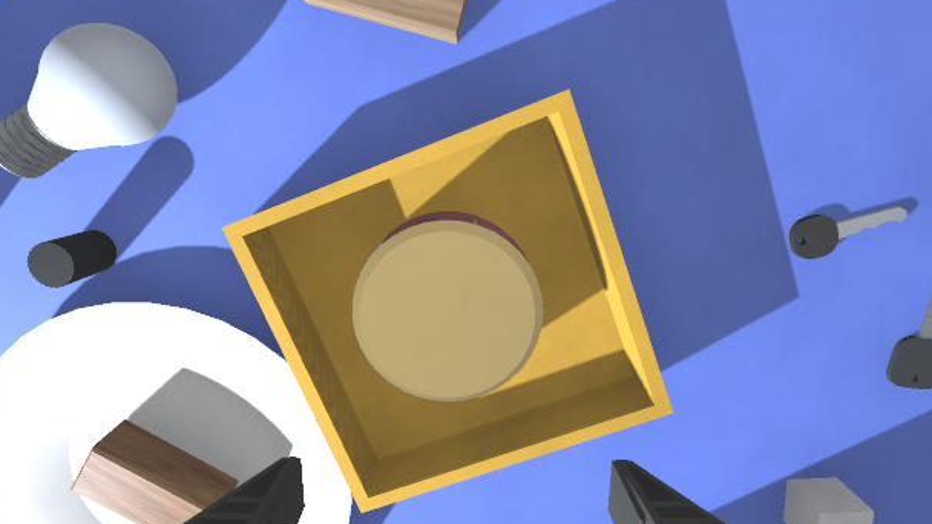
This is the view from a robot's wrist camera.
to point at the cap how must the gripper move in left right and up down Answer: I'd say 17.3 centimeters left and 2.3 centimeters up.
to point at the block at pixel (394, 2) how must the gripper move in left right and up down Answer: I'd say 2.5 centimeters left and 12.8 centimeters up.
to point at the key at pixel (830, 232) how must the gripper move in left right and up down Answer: I'd say 17.9 centimeters right and 3.2 centimeters up.
